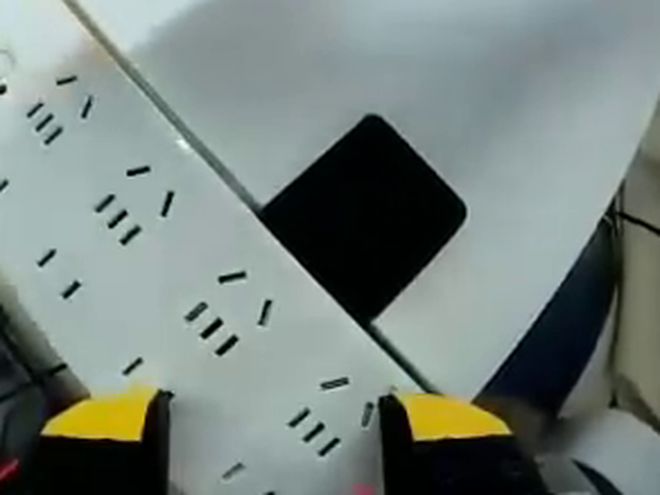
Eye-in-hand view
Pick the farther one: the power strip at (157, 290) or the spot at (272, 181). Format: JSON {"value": "spot at (272, 181)"}
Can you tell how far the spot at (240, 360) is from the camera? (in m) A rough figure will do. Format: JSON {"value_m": 0.13}
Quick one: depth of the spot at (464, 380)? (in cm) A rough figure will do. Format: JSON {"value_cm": 15}
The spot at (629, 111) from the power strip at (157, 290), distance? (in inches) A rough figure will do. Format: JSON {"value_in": 9}
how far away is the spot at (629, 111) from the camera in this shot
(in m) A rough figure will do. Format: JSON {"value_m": 0.19}
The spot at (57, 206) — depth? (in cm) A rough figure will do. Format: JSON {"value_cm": 13}
